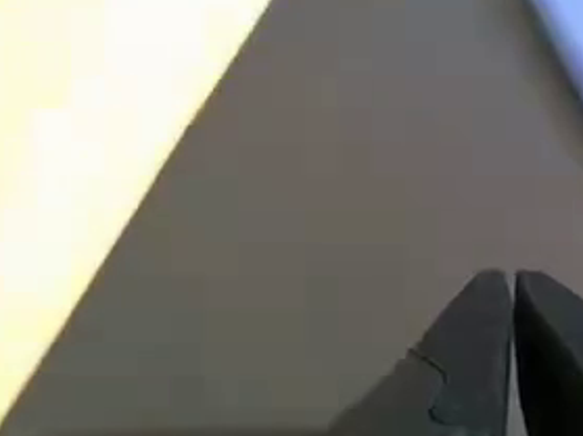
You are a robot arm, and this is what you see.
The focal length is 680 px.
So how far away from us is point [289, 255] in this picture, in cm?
15.8

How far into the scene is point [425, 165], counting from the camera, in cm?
16.7

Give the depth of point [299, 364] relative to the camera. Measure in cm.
15.1

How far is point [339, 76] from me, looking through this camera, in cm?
17.2

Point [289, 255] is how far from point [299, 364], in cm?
2.4

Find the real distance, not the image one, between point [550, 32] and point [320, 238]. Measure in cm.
9.1

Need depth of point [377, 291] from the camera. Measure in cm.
15.6

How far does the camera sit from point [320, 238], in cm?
15.9

